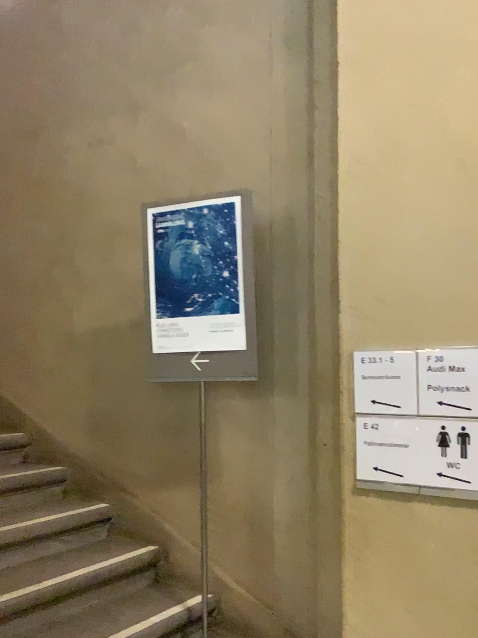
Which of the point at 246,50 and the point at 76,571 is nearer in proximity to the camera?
the point at 76,571

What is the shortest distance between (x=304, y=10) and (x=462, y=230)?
1.32m

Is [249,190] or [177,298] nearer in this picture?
[177,298]

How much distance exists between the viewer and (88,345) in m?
3.42

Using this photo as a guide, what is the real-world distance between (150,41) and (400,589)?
8.88 feet

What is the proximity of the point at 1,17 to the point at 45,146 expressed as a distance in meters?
0.93

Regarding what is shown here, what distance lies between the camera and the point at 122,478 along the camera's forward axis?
127 inches

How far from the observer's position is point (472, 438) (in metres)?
1.94

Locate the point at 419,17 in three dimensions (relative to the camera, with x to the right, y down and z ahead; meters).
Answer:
(0.58, -0.96, 2.13)

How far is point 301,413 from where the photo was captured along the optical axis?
2657 millimetres

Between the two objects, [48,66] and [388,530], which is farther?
[48,66]

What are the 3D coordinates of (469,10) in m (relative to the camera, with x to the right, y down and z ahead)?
(0.71, -0.95, 2.05)

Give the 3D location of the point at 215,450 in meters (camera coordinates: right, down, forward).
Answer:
(-0.11, 0.59, 2.92)

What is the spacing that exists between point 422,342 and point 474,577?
28.4 inches

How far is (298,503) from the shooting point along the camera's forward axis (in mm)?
2654

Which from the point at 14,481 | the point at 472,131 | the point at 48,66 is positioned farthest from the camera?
the point at 48,66

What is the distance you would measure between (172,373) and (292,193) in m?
0.90

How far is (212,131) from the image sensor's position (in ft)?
9.97

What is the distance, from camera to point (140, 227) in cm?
326

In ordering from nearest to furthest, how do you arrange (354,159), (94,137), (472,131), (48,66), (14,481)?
1. (472,131)
2. (354,159)
3. (14,481)
4. (94,137)
5. (48,66)

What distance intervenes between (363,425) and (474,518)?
438mm

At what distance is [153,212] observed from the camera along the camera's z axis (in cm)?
270

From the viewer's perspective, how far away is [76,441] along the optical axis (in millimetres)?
3423
